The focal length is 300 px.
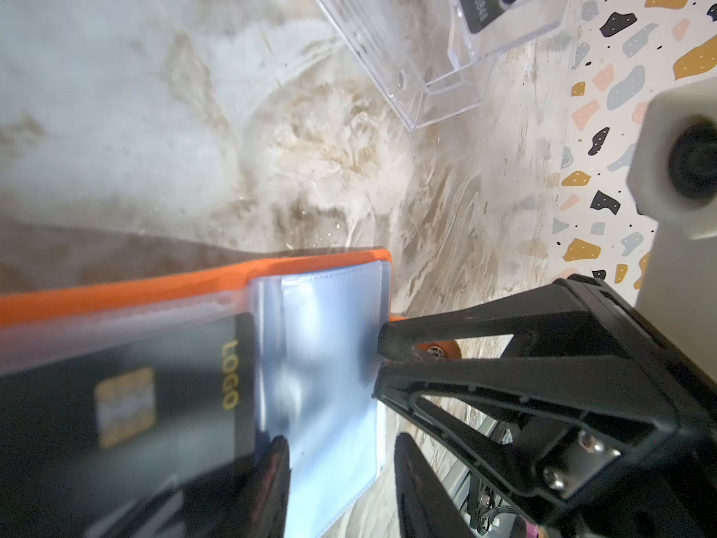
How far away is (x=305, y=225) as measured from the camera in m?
0.10

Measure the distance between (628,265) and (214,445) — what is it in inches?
27.76

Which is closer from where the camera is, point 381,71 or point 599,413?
point 599,413

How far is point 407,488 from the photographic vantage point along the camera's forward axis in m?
0.07

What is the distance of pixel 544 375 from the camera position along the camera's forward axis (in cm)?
9.9

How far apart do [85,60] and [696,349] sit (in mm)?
179

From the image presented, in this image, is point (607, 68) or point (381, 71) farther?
point (607, 68)

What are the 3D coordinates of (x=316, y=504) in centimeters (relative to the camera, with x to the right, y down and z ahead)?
(-1.6, 8.2, 10.8)

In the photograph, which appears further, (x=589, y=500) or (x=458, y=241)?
(x=458, y=241)

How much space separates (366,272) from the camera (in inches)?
4.73

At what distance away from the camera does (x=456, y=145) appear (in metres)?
0.19

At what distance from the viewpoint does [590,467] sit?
9.9 centimetres

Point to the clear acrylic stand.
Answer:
(438, 88)

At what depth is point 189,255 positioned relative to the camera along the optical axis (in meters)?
0.07

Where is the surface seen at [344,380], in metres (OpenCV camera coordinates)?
(-0.006, 0.040, 0.113)

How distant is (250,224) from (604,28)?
73.8cm

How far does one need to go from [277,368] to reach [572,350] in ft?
0.38

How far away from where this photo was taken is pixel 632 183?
0.323ft
